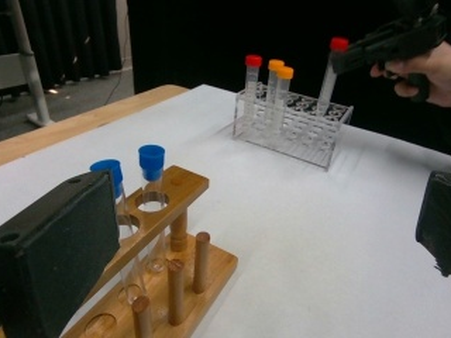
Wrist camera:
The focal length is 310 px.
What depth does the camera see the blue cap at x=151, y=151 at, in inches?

It's 7.6 in away.

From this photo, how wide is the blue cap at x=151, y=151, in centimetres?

1.4 cm or so.

